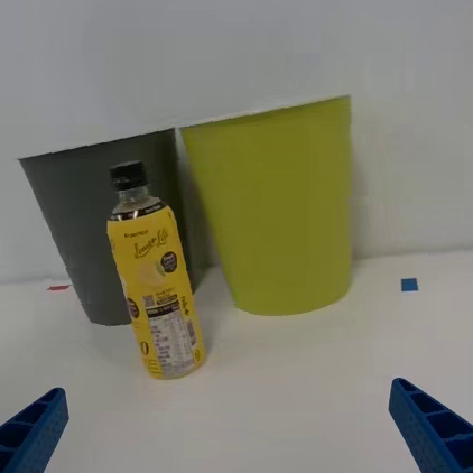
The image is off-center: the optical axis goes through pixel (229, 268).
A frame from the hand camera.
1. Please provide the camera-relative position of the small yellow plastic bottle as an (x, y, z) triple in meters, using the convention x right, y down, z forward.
(-0.066, 0.015, 0.396)
